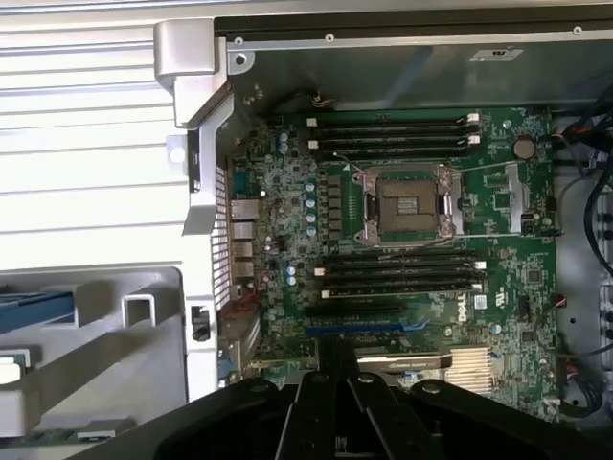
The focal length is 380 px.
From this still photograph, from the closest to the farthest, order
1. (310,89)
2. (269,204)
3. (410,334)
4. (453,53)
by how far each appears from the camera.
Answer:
(453,53) → (310,89) → (410,334) → (269,204)

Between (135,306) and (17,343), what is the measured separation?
0.14m

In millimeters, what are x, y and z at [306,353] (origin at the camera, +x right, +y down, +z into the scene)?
(0, 113, 358)

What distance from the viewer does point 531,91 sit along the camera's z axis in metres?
0.32

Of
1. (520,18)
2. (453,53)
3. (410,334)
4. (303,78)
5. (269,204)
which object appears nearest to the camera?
(520,18)

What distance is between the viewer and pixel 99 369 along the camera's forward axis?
1.109ft

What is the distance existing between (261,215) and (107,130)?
0.585 ft

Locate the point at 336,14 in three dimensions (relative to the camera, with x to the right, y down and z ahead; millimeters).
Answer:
(17, -121, 206)

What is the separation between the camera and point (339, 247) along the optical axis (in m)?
0.36

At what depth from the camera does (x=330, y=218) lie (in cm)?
35.4

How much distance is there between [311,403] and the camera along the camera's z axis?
9.2 centimetres

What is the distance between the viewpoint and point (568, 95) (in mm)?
330

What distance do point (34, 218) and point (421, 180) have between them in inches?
15.15

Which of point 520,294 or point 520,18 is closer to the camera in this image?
point 520,18

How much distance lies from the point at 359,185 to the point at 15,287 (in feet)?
1.17

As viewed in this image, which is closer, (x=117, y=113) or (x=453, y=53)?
(x=453, y=53)

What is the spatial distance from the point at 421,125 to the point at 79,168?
0.34 metres

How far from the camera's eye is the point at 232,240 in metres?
0.33

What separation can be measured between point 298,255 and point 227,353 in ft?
0.45

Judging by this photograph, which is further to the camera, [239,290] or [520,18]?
[239,290]

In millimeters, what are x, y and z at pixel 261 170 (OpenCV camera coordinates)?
(-43, -61, 359)

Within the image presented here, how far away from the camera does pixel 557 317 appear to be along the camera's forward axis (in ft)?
1.21

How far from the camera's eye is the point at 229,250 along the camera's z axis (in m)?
0.32
